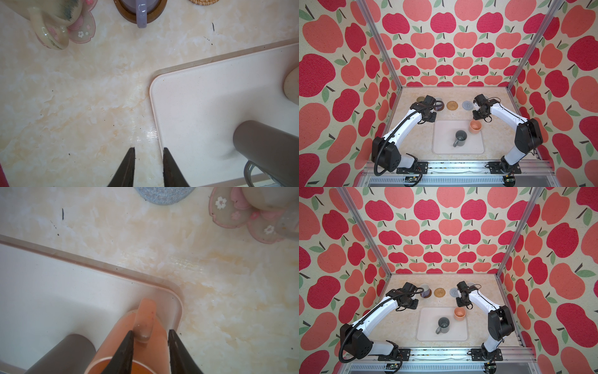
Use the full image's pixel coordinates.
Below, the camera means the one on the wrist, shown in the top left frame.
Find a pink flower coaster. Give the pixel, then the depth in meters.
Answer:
(83, 30), 0.215 meters

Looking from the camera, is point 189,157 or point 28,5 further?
point 189,157

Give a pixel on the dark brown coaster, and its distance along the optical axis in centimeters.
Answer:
[130,17], 20.5 centimeters

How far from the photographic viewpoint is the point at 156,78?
220 mm

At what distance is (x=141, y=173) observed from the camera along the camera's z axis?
0.849ft

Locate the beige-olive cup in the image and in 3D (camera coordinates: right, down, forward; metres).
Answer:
[47,17], at (-0.145, -0.101, 0.148)

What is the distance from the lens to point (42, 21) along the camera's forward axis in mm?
140

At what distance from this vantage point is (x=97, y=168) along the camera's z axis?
0.26 metres

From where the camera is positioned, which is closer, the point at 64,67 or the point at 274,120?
the point at 64,67

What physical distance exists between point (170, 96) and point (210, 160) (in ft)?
0.56

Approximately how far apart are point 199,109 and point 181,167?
0.14 meters

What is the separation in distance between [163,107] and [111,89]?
0.12m

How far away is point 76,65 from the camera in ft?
0.73

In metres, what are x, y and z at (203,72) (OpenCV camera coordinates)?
(0.116, -0.042, 0.228)

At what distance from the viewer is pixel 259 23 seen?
22.0cm

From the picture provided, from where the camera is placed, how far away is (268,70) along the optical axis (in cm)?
23.0

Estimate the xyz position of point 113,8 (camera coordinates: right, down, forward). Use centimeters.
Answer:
(-7.3, -15.9, 21.1)

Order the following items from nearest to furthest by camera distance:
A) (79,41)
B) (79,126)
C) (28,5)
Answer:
1. (28,5)
2. (79,41)
3. (79,126)

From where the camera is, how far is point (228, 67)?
0.747 feet

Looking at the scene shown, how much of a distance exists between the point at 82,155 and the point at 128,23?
294mm
